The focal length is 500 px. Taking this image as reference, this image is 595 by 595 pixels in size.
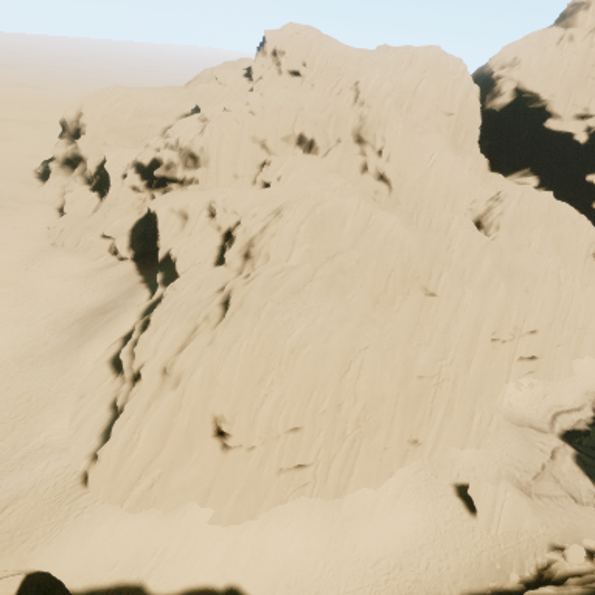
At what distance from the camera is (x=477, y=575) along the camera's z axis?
30005 millimetres

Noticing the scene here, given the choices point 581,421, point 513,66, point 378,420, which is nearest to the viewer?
point 378,420

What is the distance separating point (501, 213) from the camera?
167ft

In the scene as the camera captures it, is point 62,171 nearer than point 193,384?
No

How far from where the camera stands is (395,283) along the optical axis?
131 ft

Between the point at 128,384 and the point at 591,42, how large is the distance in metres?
65.1

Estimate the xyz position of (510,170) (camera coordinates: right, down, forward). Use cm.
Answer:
(2841, -1710, 6263)

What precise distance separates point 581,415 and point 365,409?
75.8 feet

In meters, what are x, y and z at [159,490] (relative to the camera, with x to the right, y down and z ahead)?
(-7.48, 10.40, 29.53)

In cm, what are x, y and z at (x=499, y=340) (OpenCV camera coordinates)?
(1873, 385, 4512)

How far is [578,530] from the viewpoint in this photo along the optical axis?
106 feet

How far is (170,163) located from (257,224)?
69.7 feet

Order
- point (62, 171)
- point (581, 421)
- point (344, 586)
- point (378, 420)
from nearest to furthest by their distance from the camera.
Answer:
point (344, 586), point (378, 420), point (581, 421), point (62, 171)

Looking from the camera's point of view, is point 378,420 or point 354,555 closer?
point 354,555

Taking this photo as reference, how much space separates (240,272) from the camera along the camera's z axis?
37.4m

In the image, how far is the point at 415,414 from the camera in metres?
37.2

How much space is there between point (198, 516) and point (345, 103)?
4294 cm

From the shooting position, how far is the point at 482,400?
40.6m

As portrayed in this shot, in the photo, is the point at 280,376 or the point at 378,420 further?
the point at 378,420

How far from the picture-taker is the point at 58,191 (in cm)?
7314

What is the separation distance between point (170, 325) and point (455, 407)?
2279cm

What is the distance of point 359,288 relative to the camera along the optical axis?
122 ft

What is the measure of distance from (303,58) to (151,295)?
35.5m
